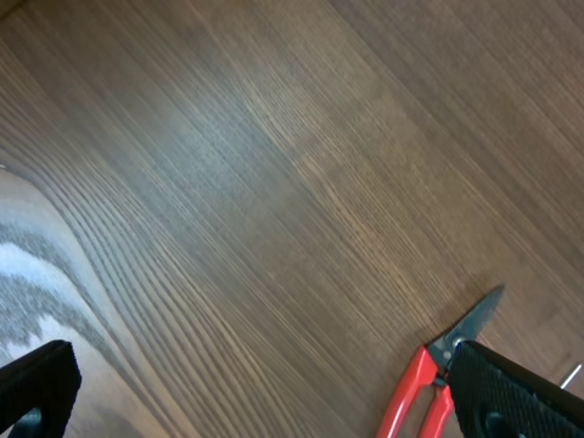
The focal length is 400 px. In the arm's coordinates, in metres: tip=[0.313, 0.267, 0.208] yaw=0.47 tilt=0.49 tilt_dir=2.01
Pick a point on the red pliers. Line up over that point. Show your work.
Red pliers: pixel (427, 369)
Spot straight below the gripper: (260, 272)
Offset right in the image ≈ 0.131 m
Offset up in the image ≈ -0.073 m
Image right, in the arm's axes = (cos(yaw), sin(yaw)) = (cos(0.47), sin(0.47)) = (0.892, 0.453)
Image up, in the arm's axes = (-sin(yaw), cos(yaw)) = (-0.453, 0.892)
Move = offset right × image right + offset up × image up = 0.131 × (0.892, 0.453) + (-0.073) × (-0.453, 0.892) = (0.150, -0.006) m
Goal = tip + move = (0.313, 0.267) + (0.150, -0.006) = (0.463, 0.261) m
Distance to move = √(0.150² + (-0.006)²) = 0.150 m
Lined up already (within 0.02 m)? 0.150 ≥ 0.02, so no
